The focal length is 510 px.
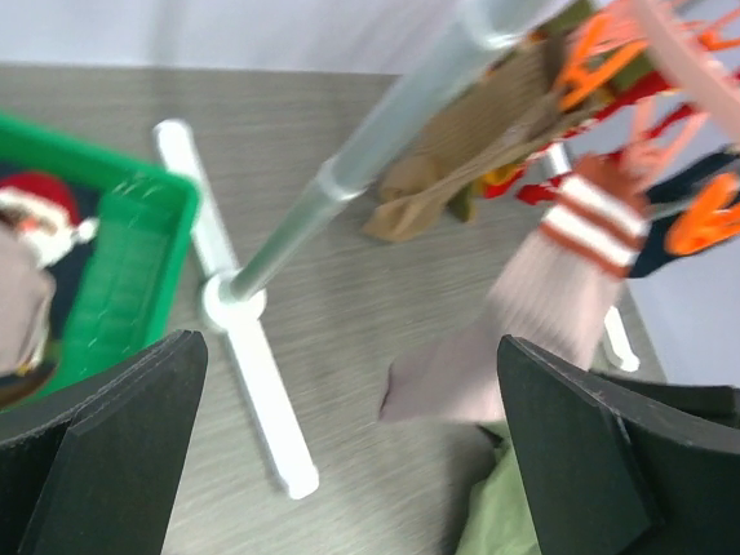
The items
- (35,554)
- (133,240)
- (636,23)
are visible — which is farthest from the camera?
(133,240)

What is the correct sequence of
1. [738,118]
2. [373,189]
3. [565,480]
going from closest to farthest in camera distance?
[565,480] → [738,118] → [373,189]

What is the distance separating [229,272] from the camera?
0.466 m

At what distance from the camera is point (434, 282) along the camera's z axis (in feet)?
2.005

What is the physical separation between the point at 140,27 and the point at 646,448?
1.782ft

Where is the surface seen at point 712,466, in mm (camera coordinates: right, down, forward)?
(41, 23, 61)

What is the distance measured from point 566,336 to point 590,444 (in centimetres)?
22.1

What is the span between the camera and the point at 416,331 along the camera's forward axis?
0.577 meters

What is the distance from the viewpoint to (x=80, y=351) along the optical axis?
1.350ft

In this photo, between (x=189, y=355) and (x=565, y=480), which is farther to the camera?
(x=189, y=355)

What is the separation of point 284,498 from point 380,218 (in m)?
0.296

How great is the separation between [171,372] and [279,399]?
0.351m

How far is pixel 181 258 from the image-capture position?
418mm

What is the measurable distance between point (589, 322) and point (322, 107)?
43.1 centimetres

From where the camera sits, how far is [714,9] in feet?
2.152

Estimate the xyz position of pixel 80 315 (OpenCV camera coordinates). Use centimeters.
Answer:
(-24.3, 3.2, 42.0)

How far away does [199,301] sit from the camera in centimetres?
47.2

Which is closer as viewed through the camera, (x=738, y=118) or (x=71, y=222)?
(x=738, y=118)

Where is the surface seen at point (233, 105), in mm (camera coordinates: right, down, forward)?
(-151, -190, 556)

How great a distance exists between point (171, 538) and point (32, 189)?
0.987 feet

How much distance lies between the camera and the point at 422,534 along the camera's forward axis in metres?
0.504

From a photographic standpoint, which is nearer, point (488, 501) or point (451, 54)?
point (451, 54)

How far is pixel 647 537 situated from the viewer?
0.243 ft
